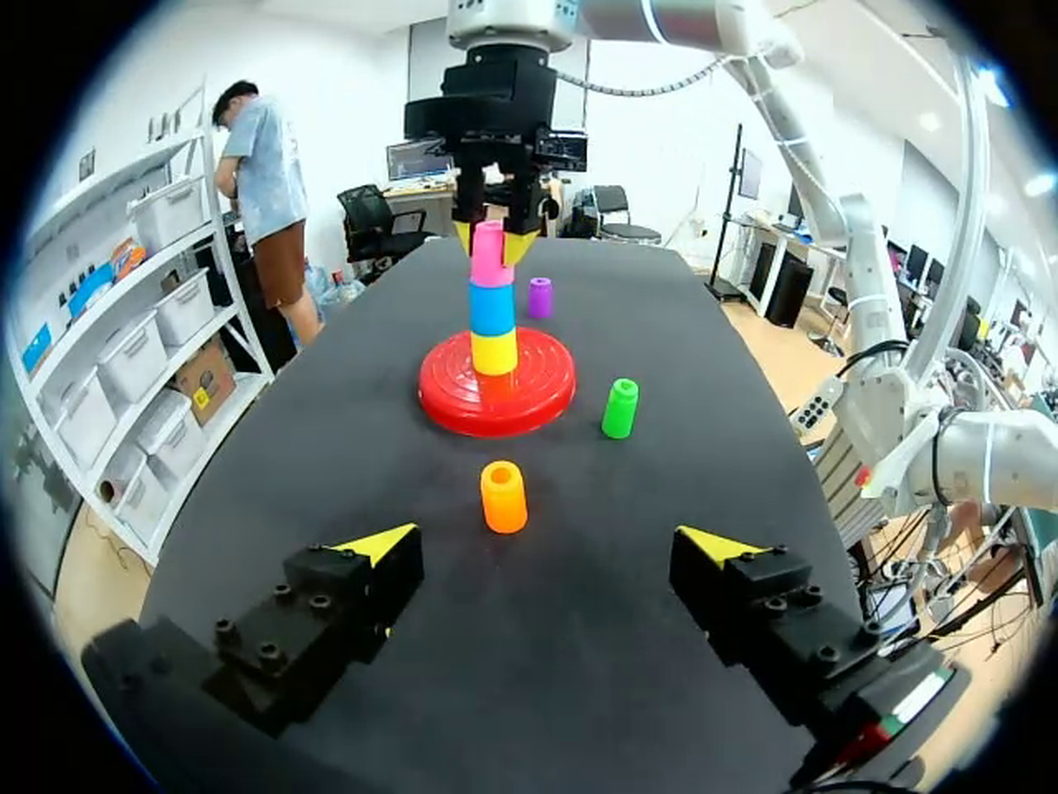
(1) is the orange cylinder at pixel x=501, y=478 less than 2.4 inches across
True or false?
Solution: True.
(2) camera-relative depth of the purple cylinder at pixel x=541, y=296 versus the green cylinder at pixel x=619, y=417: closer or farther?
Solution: farther
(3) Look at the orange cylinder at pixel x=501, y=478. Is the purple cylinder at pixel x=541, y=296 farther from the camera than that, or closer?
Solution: farther
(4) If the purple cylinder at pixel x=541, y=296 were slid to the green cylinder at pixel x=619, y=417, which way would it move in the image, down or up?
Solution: down
